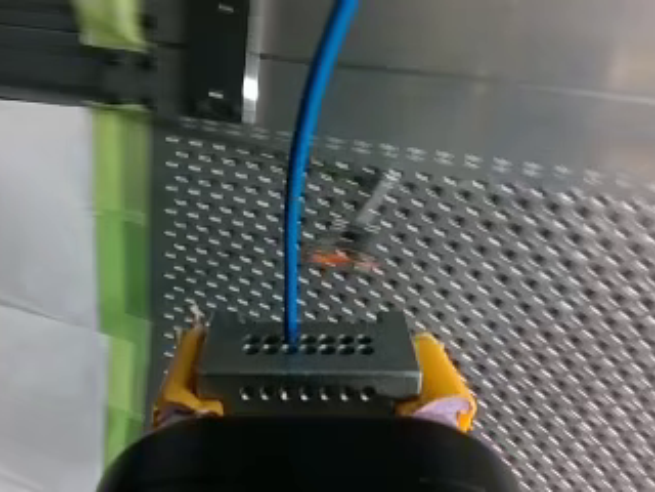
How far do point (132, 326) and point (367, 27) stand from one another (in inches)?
13.06

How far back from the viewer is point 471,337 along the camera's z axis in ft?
1.606

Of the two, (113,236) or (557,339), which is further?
(113,236)

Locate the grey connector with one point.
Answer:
(310, 355)

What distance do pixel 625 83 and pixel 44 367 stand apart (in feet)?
1.848

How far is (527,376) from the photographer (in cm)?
49.1

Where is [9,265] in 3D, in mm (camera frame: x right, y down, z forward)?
(-301, 18, 572)

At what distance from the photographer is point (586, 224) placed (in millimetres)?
441

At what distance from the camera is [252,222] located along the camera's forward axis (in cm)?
49.7

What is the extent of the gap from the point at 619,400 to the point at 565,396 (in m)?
0.038

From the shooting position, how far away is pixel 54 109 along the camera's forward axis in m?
0.503

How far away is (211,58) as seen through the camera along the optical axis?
0.456 m

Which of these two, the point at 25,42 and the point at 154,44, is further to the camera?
the point at 25,42

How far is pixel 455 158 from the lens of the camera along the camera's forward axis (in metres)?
0.445

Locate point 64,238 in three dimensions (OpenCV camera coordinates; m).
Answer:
(-0.236, -0.006, 0.544)

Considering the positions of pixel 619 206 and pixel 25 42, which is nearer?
pixel 619 206

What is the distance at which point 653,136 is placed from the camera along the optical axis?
16.23 inches

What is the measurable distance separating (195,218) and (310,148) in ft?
0.382
